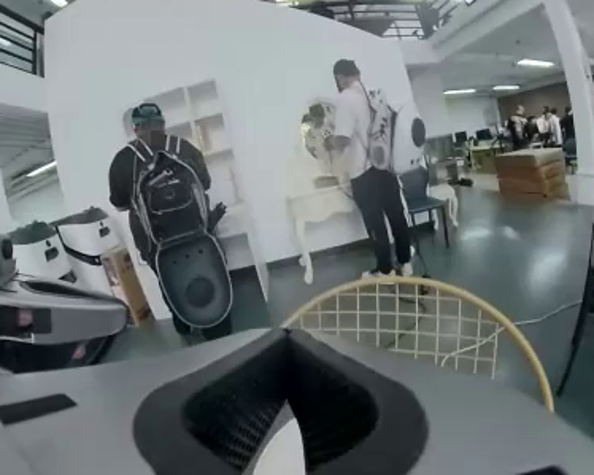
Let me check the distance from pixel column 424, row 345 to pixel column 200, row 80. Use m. 2.58 m
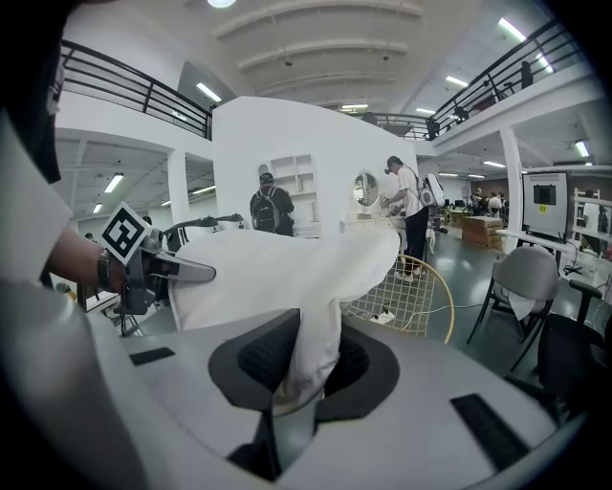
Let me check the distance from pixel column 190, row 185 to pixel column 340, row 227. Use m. 5.48 m
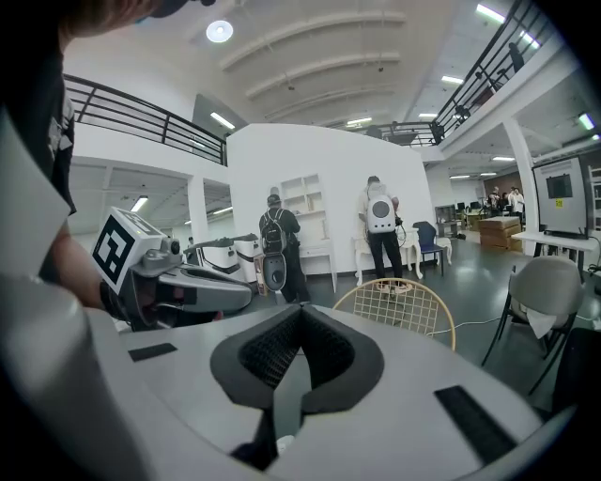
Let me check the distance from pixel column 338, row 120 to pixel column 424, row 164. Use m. 4.32 m
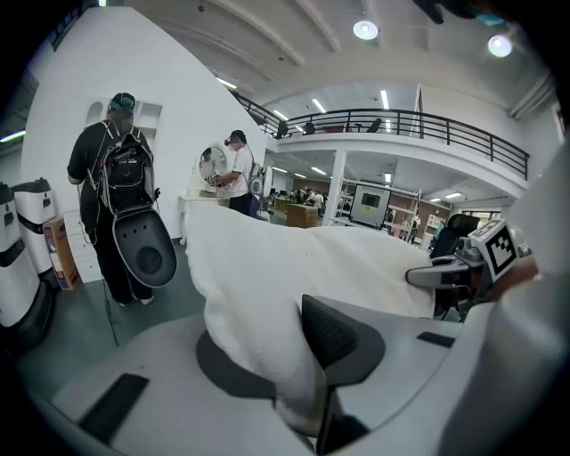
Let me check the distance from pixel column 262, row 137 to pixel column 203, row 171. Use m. 1.37 m
